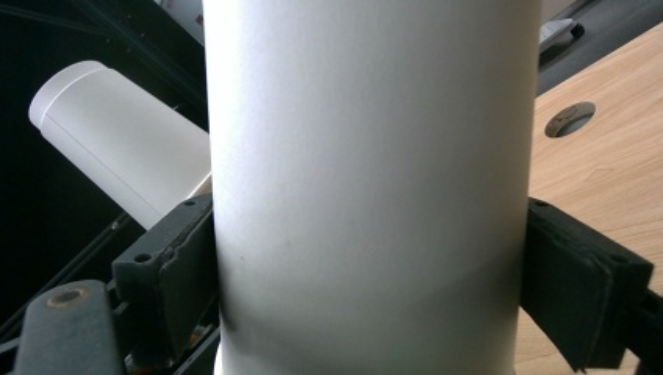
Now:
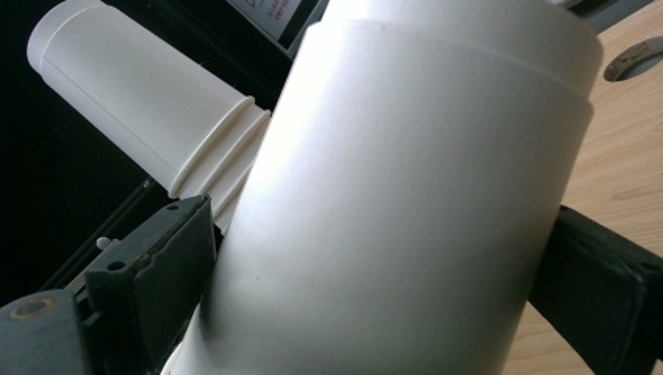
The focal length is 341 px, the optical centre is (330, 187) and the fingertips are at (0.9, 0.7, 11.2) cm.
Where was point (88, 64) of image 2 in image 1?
[88, 122]
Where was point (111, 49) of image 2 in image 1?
[111, 108]
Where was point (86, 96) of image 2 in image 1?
[83, 149]
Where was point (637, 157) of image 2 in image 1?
[574, 204]
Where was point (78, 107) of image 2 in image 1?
[73, 158]
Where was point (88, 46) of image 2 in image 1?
[89, 105]
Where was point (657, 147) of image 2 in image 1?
[589, 196]
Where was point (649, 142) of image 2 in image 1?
[583, 192]
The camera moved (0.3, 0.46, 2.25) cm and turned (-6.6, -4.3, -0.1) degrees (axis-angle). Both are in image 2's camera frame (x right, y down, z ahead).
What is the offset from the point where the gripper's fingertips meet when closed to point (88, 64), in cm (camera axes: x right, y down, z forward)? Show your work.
Match in image 1: (88, 122)
Lens distortion: small
Without the rotation = (88, 122) rotated by (6.6, 4.3, 0.1) degrees = (119, 84)
Shift in x = 119 − 88 = 31 px
Pixels from centre = 119 − 330 = -211 px
Depth = (focal length × move right − pixels from centre × move ahead) ÷ shift = (341 × 0.3 − (-211) × 2.25) ÷ 31 = (102.3 − (-474.75)) ÷ 31 = 577.05 ÷ 31 = 18.6 cm
Right of the camera ≈ -13.4 cm
Down from the camera ≈ -6.8 cm
From the fingertips = (right, down, depth) − fingertips = (-13.4, -6.8, 18.6) − (0.9, 0.7, 11.2) = (-14.3, -7.5, 7.4) cm
Between the fingers? no
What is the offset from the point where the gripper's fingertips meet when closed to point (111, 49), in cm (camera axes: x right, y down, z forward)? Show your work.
Match in image 1: (111, 108)
Lens distortion: small
Without the rotation = (111, 108) rotated by (6.6, 4.3, 0.1) degrees = (139, 69)
Shift in x = 139 − 111 = 28 px
Pixels from centre = 139 − 330 = -191 px
Depth = (focal length × move right − pixels from centre × move ahead) ÷ shift = (341 × 0.3 − (-191) × 2.25) ÷ 28 = (102.3 − (-429.75)) ÷ 28 = 532.05 ÷ 28 = 19.0 cm
Right of the camera = (x − centre x) × depth ÷ focal length = (111 − 330) × 19.0 ÷ 341 = -12.2 cm
Down from the camera = (y − centre y) × depth ÷ focal length = (49 − 187) × 19.0 ÷ 341 = -7.7 cm
From the fingertips = (right, down, depth) − fingertips = (-12.2, -7.7, 19.0) − (0.9, 0.7, 11.2) = (-13.1, -8.4, 7.8) cm
Between the fingers? no
